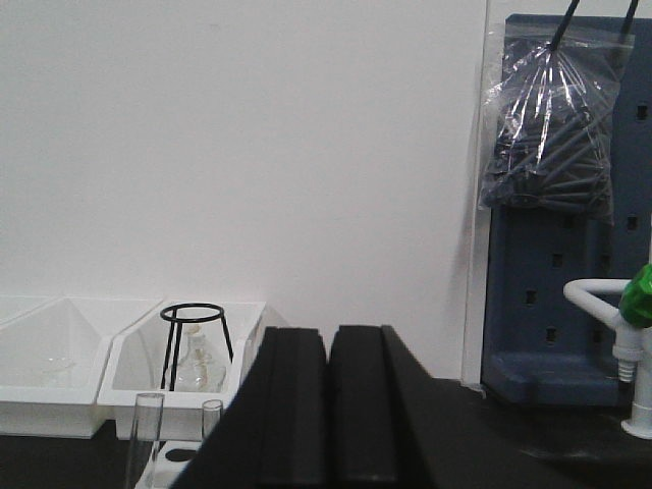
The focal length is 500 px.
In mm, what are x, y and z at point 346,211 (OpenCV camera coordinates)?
(31, -27, 775)

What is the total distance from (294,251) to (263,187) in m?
0.109

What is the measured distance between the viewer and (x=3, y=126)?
2.503ft

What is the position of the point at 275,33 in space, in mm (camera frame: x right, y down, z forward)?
(-75, -289, 746)

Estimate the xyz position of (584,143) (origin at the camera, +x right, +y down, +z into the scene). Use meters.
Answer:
(0.347, -0.116, 0.687)

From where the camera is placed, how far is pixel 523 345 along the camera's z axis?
0.765m

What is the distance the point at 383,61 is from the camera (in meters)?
0.751

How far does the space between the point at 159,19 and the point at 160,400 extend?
0.600 meters

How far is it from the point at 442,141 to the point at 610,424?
0.443m

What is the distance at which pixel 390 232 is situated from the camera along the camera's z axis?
2.555ft

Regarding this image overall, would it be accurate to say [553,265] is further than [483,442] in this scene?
Yes

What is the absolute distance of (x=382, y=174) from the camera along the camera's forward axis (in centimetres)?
76.9

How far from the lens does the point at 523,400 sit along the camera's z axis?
2.236ft

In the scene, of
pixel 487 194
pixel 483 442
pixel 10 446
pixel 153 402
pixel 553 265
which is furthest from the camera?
pixel 553 265

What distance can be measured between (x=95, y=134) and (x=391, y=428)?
789 mm

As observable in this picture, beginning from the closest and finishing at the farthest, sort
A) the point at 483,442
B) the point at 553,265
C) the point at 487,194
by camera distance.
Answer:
the point at 483,442
the point at 487,194
the point at 553,265

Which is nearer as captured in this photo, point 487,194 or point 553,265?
point 487,194

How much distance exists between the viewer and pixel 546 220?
74.5 centimetres

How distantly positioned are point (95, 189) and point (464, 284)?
58.4cm

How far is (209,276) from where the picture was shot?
78.8 centimetres

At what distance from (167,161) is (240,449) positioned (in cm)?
74.4

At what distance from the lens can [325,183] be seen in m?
0.770

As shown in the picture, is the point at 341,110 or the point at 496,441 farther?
the point at 341,110
